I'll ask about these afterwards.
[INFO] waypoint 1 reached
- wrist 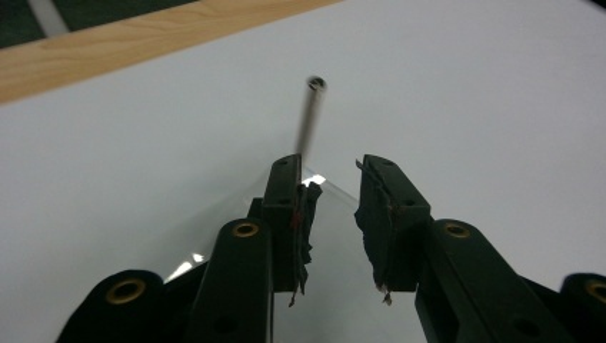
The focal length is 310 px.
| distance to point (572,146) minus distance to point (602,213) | 1.2 inches |
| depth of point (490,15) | 11.7 inches |
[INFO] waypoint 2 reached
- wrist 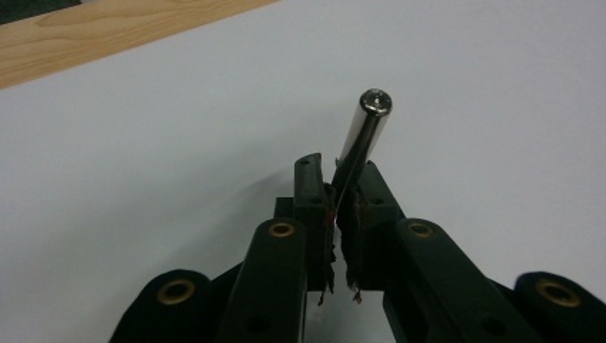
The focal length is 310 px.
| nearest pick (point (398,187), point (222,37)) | Point (398,187) |
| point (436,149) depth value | 5.4 inches |
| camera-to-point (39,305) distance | 3.8 inches |
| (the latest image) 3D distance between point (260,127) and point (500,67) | 5.3 inches |
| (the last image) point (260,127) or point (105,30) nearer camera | Point (260,127) |
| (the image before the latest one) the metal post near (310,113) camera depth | 7.5 inches |
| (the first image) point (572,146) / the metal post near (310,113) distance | 7.2 inches |
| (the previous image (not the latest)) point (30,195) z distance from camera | 5.4 inches |
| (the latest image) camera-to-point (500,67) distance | 6.6 inches |
